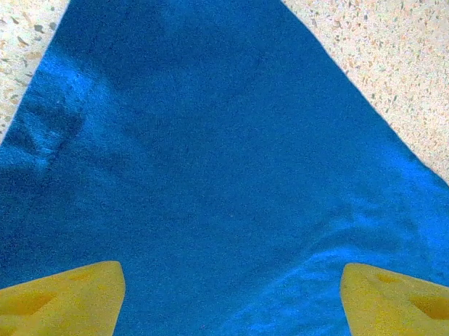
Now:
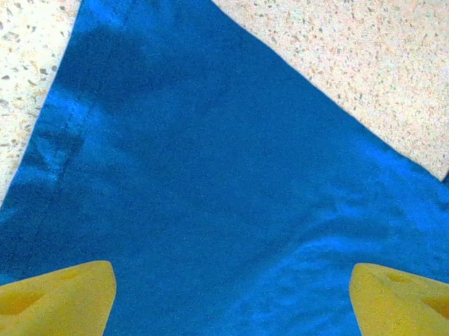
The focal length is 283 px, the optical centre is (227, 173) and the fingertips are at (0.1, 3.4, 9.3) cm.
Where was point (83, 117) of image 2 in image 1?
[85, 92]
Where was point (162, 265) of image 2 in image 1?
[163, 269]
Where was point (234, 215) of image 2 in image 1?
[247, 219]
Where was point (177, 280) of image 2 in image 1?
[178, 286]
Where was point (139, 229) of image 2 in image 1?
[140, 229]
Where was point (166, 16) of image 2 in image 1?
out of view
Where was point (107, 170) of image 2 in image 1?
[109, 158]
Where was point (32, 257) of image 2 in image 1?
[12, 255]
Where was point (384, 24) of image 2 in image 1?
[432, 19]
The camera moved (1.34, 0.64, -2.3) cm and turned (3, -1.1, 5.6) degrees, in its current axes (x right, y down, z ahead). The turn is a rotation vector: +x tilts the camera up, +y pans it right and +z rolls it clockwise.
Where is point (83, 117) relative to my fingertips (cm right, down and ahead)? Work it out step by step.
Same point in image 1: (85, 92)
Lens distortion: small
Without the rotation = (85, 92) rotated by (-3, 1.1, -5.6) degrees = (87, 122)
Parallax in y = 122 − 117 = 5 px, too small to triangulate
Estimated depth ≈ 13.7 cm
Right of the camera = (x − centre x) × depth ÷ focal length = (83 − 227) × 13.7 ÷ 283 = -7.0 cm
Down from the camera = (y − centre y) × depth ÷ focal length = (117 − 173) × 13.7 ÷ 283 = -2.7 cm
From the fingertips = (right, down, depth) − fingertips = (-7.0, -2.7, 13.7) − (0.1, 3.4, 9.3) = (-7.1, -6.1, 4.4) cm
Is that point where the fingertips would close? no
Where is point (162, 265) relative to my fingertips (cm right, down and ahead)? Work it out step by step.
Same point in image 1: (163, 269)
Lens distortion: small
Without the rotation = (163, 269) rotated by (-3, 1.1, -5.6) degrees = (178, 291)
Parallax in y = 291 − 265 = 26 px
Pixels from centre = 291 − 173 = 118 px
Depth = (focal length × move down − pixels from centre × move ahead) ÷ parallax = (283 × 0.64 − 118 × (-2.3)) ÷ 26 = (181.12 − (-271.4)) ÷ 26 = 452.52 ÷ 26 = 17.4 cm
Right of the camera = (x − centre x) × depth ÷ focal length = (162 − 227) × 17.4 ÷ 283 = -4.0 cm
Down from the camera = (y − centre y) × depth ÷ focal length = (265 − 173) × 17.4 ÷ 283 = 5.7 cm
From the fingertips = (right, down, depth) − fingertips = (-4.0, 5.7, 17.4) − (0.1, 3.4, 9.3) = (-4.1, 2.3, 8.1) cm
Is that point where the fingertips would close? no
